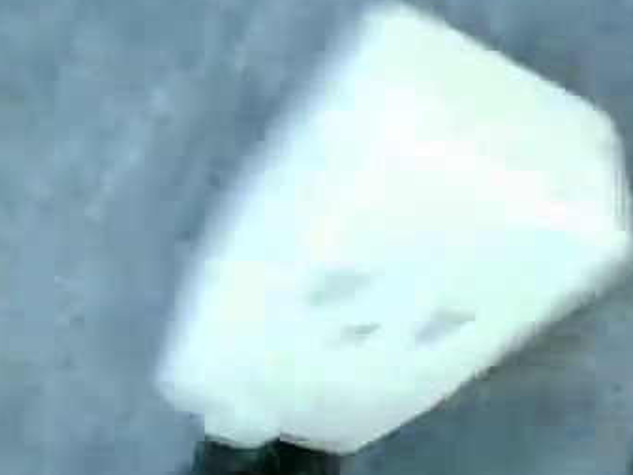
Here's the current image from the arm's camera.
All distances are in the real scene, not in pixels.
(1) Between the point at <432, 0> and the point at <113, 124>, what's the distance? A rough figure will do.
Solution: 39 millimeters.
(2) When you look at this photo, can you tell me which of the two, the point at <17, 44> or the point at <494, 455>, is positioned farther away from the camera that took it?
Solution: The point at <494, 455>.
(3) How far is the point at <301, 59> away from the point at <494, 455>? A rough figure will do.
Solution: 69 millimeters.
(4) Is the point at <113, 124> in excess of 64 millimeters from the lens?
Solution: Yes.
